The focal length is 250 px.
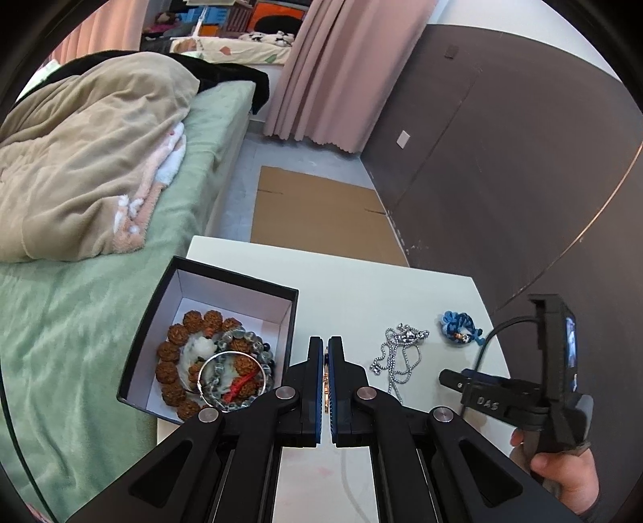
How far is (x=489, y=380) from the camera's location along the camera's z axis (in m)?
0.215

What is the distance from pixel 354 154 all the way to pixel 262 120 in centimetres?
73.2

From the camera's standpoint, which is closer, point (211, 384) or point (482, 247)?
point (211, 384)

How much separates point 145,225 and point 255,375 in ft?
0.742

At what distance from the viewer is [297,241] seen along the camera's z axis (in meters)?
0.956

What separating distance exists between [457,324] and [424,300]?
58 millimetres

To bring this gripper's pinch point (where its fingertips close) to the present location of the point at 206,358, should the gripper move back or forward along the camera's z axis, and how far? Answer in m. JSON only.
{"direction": "forward", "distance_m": 0.038}

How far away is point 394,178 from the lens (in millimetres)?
1247

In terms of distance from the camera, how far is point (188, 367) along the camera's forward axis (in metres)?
0.168

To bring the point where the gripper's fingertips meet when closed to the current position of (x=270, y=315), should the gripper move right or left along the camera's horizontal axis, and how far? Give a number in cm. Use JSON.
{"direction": "left", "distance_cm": 4.7}

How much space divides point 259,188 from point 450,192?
84.8 cm

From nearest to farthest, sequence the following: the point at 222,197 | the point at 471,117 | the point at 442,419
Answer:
the point at 442,419
the point at 222,197
the point at 471,117

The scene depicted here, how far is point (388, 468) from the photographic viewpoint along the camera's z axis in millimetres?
46

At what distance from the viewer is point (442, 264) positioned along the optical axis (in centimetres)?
90.1

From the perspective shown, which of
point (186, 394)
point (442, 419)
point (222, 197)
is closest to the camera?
point (442, 419)

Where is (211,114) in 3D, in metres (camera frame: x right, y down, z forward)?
(-0.297, -0.441, 0.504)

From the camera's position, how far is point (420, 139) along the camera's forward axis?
103.2 cm

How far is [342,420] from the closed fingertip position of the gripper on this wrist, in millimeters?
62

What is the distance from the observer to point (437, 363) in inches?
10.53

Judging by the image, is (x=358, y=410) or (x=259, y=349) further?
(x=259, y=349)

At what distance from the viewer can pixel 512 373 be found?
0.541 m

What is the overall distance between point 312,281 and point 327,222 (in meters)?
0.848

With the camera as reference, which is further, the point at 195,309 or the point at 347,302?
the point at 347,302

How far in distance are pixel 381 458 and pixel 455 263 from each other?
925mm

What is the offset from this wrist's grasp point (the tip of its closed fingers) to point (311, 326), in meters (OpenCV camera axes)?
(-0.011, 0.012, 0.115)

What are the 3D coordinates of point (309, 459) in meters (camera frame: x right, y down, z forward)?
(-0.011, 0.148, 0.166)

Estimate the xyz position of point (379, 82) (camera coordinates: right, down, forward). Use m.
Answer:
(0.340, -1.188, 1.116)
